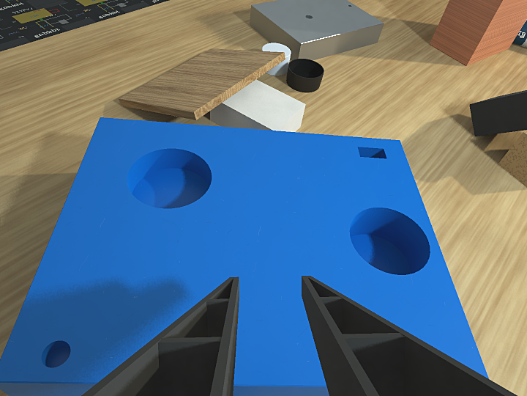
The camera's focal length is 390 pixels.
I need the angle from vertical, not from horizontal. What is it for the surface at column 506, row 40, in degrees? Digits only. 0
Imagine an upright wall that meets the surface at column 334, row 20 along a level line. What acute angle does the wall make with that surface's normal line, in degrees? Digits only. 0
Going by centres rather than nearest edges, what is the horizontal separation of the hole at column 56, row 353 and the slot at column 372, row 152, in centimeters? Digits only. 22.2
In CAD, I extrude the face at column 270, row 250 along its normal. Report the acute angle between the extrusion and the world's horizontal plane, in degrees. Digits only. 90
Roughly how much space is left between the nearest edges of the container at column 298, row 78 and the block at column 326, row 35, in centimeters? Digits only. 1.7
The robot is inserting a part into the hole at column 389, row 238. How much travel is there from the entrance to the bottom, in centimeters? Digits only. 2.9
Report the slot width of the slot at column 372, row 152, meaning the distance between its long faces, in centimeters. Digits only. 1.0
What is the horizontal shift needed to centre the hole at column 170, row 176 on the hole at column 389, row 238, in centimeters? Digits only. 13.7
